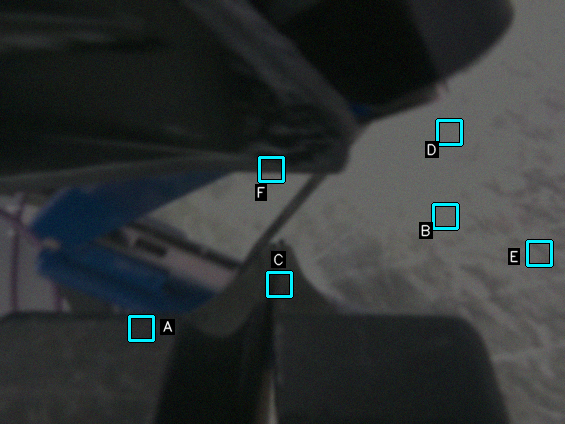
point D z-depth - 0.276 metres
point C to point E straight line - 0.224 metres
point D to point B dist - 0.069 metres
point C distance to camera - 0.100 metres
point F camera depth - 0.065 metres
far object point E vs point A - point E
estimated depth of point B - 0.264 metres
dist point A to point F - 0.038 metres
